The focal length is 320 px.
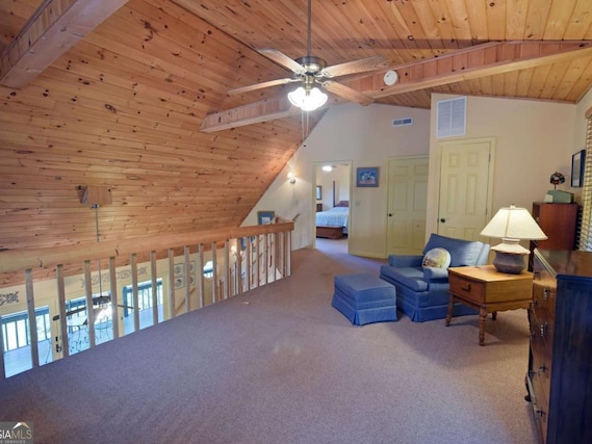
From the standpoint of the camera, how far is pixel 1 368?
214cm

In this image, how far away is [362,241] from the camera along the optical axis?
6.68m

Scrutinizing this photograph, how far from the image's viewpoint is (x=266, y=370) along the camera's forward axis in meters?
2.33

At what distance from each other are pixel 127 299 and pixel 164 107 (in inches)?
176

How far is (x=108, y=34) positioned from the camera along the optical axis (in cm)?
280

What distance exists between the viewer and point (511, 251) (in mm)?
2750

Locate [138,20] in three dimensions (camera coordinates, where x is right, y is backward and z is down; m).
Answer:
(-1.37, -2.81, -1.76)

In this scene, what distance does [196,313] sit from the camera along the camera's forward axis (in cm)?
341

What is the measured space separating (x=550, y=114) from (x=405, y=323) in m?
3.22

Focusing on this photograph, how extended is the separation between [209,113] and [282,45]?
1.53 meters

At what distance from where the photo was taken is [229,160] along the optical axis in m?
5.67

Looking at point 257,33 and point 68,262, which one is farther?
point 257,33

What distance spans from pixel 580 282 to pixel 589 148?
2778 mm

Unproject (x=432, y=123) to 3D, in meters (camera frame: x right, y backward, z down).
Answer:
(2.06, -4.83, -1.50)

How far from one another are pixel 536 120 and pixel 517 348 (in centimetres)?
298

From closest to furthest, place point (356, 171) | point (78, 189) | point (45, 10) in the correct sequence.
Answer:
point (45, 10), point (78, 189), point (356, 171)

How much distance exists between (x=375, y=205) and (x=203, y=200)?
339 cm

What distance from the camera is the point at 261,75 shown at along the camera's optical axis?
14.0 feet

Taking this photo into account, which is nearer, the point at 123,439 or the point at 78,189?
the point at 123,439

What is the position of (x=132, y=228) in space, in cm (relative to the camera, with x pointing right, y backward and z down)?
(-278, -551, 11)

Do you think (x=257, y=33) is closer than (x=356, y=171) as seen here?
Yes

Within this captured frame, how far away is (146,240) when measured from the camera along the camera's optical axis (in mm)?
2840

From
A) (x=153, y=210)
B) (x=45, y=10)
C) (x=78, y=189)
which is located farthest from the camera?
(x=153, y=210)
